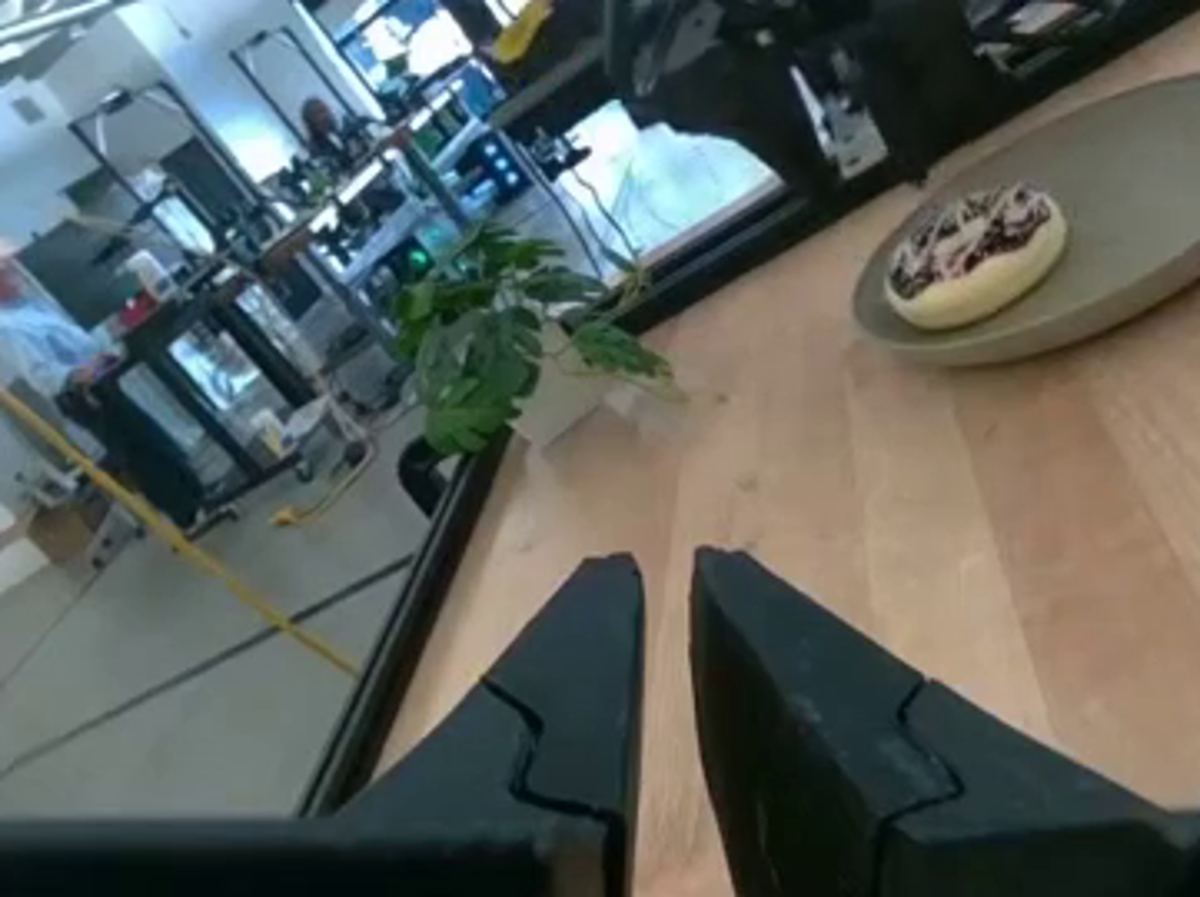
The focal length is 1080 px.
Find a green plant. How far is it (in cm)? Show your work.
Position in the image: (496, 290)
Opposite edges: (412, 361), (606, 290)
Size in pixels = √((606 − 412)² + (361 − 290)²) = 207 px
Physical size ≈ 12.5 cm
Distance from the camera = focal length × physical size ÷ size in pixels = 1080 × 12.5 ÷ 207 = 65.2 cm
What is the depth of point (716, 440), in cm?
52.6
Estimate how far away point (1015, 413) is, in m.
0.394
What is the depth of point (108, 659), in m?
3.483
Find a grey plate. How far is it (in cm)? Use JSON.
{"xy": [1161, 161], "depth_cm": 45.9}
